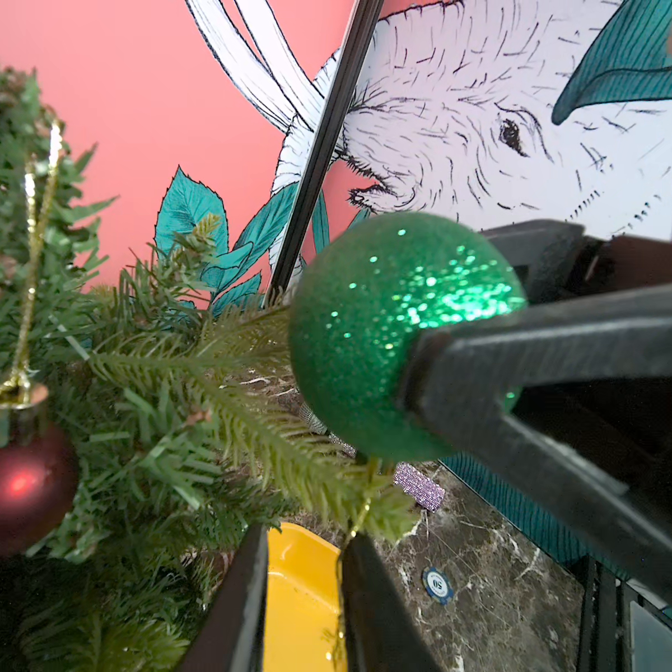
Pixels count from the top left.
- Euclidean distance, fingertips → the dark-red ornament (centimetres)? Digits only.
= 6.7
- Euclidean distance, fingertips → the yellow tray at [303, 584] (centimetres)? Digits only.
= 36.2
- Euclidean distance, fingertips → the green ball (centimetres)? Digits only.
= 6.8
